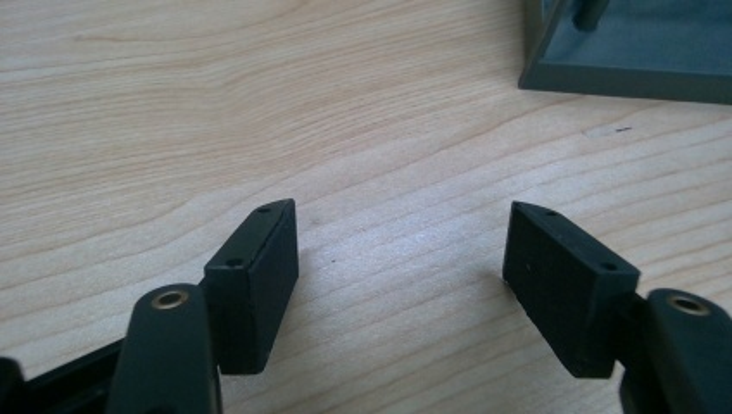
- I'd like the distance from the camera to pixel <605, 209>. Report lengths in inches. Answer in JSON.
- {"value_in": 4.8}
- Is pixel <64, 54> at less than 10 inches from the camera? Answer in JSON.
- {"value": true}
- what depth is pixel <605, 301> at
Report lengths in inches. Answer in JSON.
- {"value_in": 2.5}
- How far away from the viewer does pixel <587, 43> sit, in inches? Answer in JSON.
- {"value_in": 5.5}
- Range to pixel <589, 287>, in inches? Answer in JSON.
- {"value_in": 2.5}
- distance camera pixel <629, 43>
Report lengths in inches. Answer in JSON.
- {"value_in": 5.5}
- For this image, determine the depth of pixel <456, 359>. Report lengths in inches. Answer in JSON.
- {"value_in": 3.9}
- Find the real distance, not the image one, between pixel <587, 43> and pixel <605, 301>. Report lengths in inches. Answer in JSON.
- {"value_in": 4.5}
